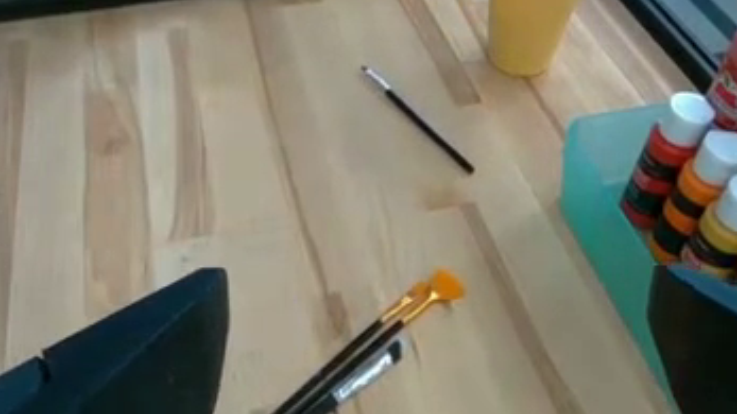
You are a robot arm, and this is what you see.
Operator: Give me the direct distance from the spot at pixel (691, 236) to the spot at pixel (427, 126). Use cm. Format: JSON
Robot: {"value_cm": 20.7}
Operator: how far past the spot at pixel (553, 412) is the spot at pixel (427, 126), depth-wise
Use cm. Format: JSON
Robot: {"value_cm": 14.0}
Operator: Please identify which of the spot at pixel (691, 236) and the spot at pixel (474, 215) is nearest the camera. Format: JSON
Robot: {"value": "spot at pixel (691, 236)"}
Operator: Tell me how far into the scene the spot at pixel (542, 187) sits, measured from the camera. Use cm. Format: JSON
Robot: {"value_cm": 49.6}
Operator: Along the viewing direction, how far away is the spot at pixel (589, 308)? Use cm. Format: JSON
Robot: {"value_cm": 43.2}
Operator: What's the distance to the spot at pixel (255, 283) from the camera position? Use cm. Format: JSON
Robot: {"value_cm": 44.2}
